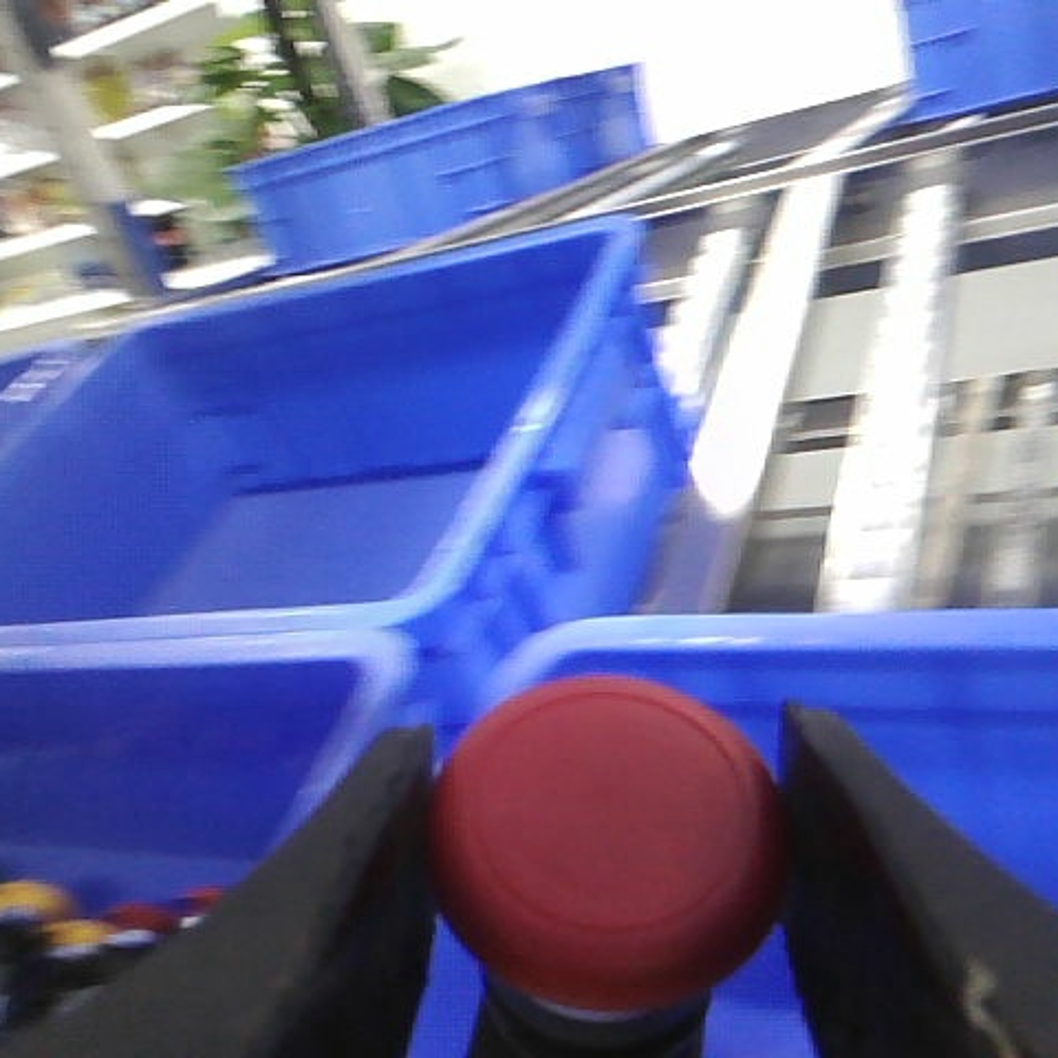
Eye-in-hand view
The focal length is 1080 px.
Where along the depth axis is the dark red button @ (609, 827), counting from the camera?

9.6 centimetres

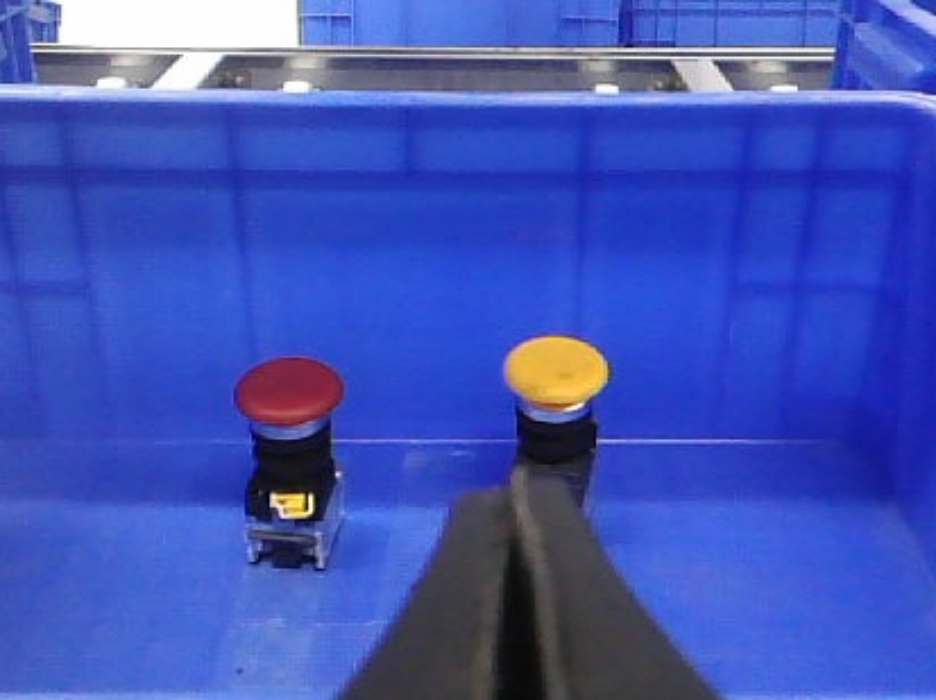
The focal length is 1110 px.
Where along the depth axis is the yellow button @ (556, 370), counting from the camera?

40.8 centimetres

